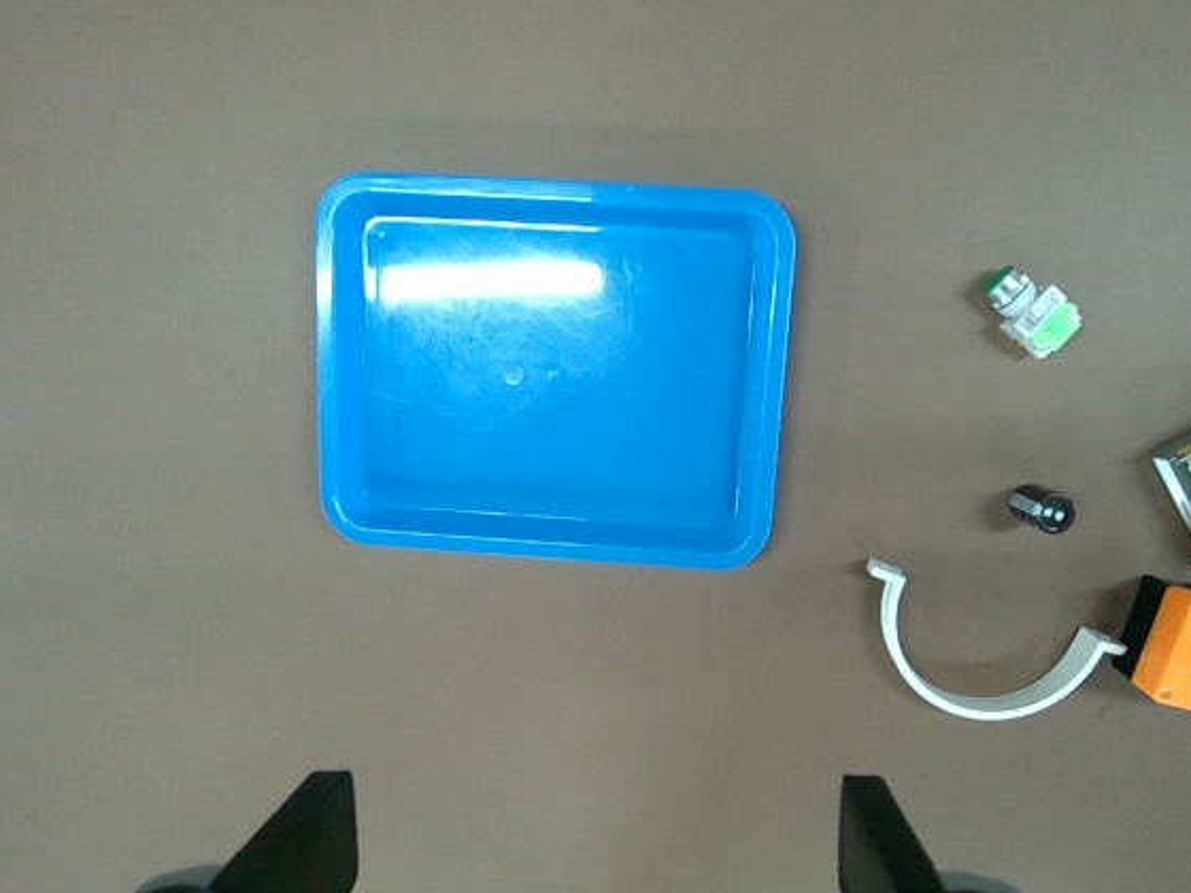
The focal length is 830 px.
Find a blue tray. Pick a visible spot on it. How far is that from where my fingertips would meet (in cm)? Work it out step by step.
Where the fingertips would meet: pixel (597, 822), depth ≈ 16.4 cm
Blue tray: pixel (549, 358), depth ≈ 60.5 cm
Forward = object depth − fingertip depth = 60.5 − 16.4 = 44.1 cm
Right of the fingertips ≈ -6.2 cm
Down from the fingertips ≈ -17.4 cm
Straight-line distance = √(forward² + right² + down²) = √(44.1² + (-6.2)² + (-17.4)²) = 47.8 cm
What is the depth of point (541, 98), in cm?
56.9
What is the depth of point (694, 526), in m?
0.62
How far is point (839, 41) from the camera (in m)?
0.55
